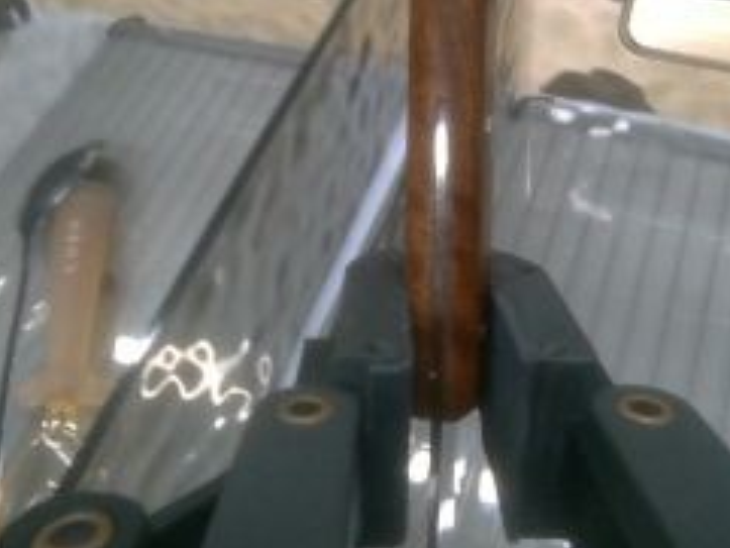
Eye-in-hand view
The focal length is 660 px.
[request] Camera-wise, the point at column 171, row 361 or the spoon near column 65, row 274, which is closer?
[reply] the point at column 171, row 361
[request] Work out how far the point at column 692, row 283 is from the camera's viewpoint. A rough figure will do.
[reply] 0.21 m
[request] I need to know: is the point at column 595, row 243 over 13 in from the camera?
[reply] nope
